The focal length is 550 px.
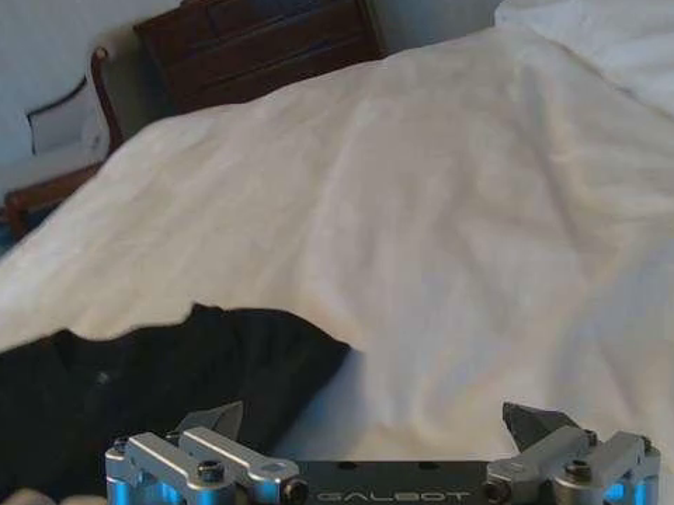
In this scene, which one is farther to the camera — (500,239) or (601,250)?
(500,239)

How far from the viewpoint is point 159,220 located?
2.740ft

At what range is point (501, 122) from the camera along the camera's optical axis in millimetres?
699

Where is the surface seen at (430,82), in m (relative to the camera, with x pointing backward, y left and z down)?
(-0.991, -0.166, -0.301)

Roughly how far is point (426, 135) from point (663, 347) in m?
0.474

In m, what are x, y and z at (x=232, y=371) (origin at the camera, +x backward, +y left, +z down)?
(-0.460, 0.088, 0.100)

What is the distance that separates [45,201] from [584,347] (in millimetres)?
1730

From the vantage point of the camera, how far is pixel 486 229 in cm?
51.2

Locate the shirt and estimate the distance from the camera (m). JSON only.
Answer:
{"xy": [117, 411], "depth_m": 0.455}

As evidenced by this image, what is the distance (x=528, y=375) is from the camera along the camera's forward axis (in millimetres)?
348

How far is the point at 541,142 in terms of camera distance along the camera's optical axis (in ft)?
2.060

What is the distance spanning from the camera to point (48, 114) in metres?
3.568

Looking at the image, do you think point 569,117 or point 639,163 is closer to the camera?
point 639,163

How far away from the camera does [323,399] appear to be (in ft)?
1.340

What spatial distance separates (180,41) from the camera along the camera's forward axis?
2871mm

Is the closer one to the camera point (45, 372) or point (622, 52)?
point (45, 372)

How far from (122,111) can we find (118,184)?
2.026m

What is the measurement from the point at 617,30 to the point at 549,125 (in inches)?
6.47
